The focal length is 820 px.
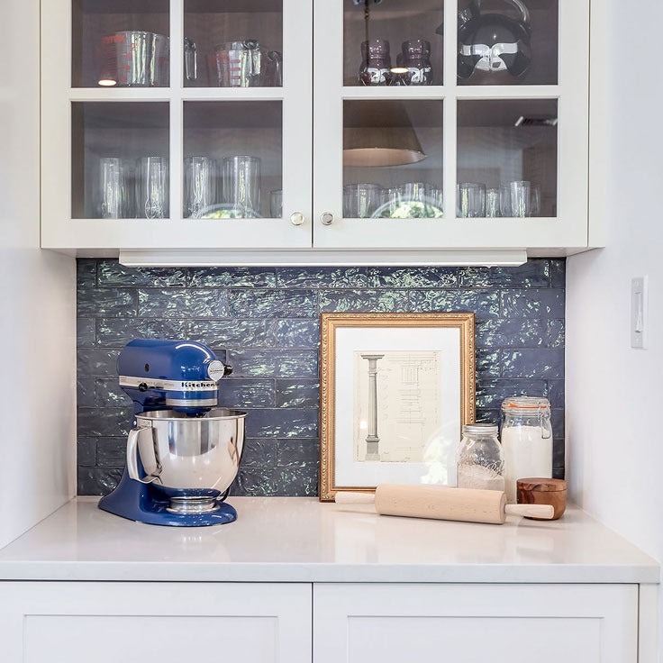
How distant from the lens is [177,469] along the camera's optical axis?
67.3 inches

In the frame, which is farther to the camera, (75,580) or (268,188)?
(268,188)

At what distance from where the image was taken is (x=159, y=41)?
1764mm

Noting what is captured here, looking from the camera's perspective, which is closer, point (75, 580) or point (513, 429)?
point (75, 580)

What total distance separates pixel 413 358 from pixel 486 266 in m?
0.29

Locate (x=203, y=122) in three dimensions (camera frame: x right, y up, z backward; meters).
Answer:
(-0.28, 0.45, -1.77)

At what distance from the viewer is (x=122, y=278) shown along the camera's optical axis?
2.09 metres

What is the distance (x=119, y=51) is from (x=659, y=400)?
130 centimetres

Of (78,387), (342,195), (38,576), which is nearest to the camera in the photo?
(38,576)

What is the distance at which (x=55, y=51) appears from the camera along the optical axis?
175 centimetres

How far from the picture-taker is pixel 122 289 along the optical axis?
209 centimetres

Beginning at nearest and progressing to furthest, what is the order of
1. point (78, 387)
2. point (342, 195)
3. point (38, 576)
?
point (38, 576)
point (342, 195)
point (78, 387)

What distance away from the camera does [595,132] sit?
1740 mm

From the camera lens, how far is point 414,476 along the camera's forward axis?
2025 millimetres

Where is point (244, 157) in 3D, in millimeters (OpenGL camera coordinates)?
(-187, 374, -1769)

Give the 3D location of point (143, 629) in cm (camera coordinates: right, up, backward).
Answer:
(-34, -54, -149)

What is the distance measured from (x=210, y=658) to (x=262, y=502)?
555 millimetres

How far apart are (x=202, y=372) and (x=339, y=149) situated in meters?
0.55

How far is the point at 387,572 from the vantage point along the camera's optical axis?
4.79ft

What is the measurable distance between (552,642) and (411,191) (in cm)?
93

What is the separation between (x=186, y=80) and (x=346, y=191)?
419 millimetres

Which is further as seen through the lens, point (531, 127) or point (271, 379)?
point (271, 379)

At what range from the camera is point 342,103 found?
5.75 ft
